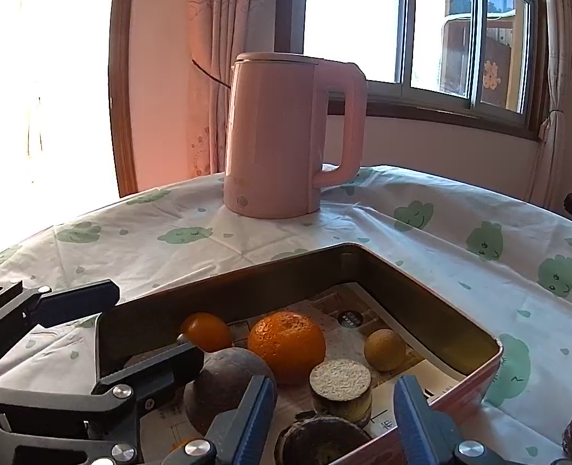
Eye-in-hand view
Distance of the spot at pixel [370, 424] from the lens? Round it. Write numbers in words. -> Fifteen centimetres
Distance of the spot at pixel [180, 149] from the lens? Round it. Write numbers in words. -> One hundred five centimetres
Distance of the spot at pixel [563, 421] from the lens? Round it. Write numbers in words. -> Thirteen centimetres
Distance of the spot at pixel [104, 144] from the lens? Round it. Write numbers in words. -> Ninety-seven centimetres
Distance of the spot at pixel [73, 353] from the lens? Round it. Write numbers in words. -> Twenty-one centimetres
